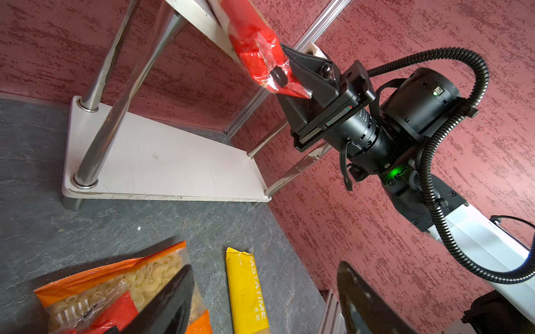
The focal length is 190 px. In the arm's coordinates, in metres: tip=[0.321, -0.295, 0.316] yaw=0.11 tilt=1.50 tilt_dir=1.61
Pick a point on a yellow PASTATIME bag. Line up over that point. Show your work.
Yellow PASTATIME bag: pixel (249, 316)
Going straight down, the gripper lands: below the image
Offset right in the image ≈ 0.221 m
Offset up in the image ≈ 0.119 m
Image right, in the arm's axes = (cos(yaw), sin(yaw)) = (cos(0.11), sin(0.11)) = (0.994, 0.110)
Image up, in the arm's axes = (-sin(yaw), cos(yaw)) = (-0.110, 0.994)
Move = offset right · image right + offset up · image up = 0.221 · (0.994, 0.110) + 0.119 · (-0.110, 0.994) = (0.207, 0.143) m
Goal = tip + move = (0.321, -0.295) + (0.207, 0.143) = (0.528, -0.152) m
Length of the move = √(0.207² + 0.143²) = 0.252 m
Lined up before moving (within 0.02 m)? 0.252 ≥ 0.02, so no
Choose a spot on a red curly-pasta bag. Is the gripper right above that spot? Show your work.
Red curly-pasta bag: pixel (253, 38)
Going straight down, the gripper lands: below the image
Offset right in the image ≈ -0.069 m
Offset up in the image ≈ 0.119 m
Image right, in the arm's axes = (cos(yaw), sin(yaw)) = (cos(0.11), sin(0.11)) = (0.994, 0.110)
Image up, in the arm's axes = (-sin(yaw), cos(yaw)) = (-0.110, 0.994)
Move = offset right · image right + offset up · image up = -0.069 · (0.994, 0.110) + 0.119 · (-0.110, 0.994) = (-0.082, 0.111) m
Goal = tip + move = (0.321, -0.295) + (-0.082, 0.111) = (0.239, -0.184) m
Length of the move = √((-0.082)² + 0.111²) = 0.138 m
Lined up (within 0.02 m)? 0.138 ≥ 0.02, so no
